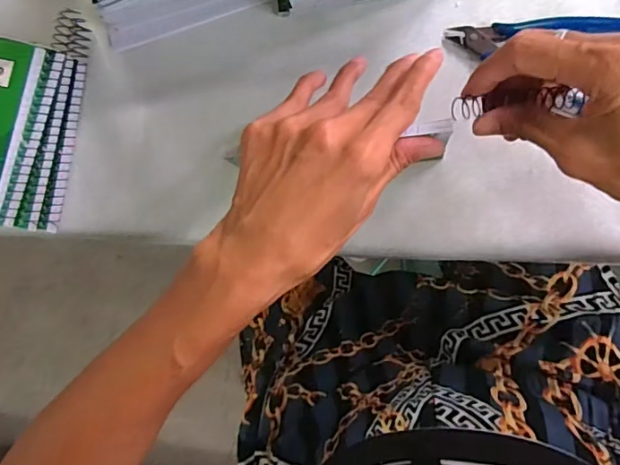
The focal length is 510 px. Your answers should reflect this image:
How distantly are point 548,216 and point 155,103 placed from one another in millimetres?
287

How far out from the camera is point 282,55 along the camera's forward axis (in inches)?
14.13

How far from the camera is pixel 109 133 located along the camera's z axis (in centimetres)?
37.8

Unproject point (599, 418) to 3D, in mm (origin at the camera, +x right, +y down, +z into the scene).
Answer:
(236, 150, 420)

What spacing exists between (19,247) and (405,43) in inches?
53.68

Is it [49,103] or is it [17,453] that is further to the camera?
[49,103]

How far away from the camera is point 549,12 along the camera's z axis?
329mm

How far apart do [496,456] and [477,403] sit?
4.9 centimetres

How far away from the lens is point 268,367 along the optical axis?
20.83 inches

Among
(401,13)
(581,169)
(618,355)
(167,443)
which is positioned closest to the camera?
(581,169)

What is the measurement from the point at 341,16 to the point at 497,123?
0.155 metres

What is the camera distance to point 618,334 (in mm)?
471

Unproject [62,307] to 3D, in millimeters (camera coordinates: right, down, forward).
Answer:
(-663, 196, 1406)

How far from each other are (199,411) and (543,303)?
106.1 cm

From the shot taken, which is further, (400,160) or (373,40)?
(373,40)

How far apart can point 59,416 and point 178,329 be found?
3.71 inches

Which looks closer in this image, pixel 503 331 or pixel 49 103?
pixel 49 103

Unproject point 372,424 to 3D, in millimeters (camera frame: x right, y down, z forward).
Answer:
(48, 145, 403)

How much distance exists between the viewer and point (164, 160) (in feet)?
1.209

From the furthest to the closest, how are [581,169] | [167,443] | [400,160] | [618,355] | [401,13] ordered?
1. [167,443]
2. [618,355]
3. [401,13]
4. [400,160]
5. [581,169]

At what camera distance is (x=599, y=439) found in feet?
1.329

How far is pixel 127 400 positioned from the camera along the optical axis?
28.1 centimetres

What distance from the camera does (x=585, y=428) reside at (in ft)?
1.335
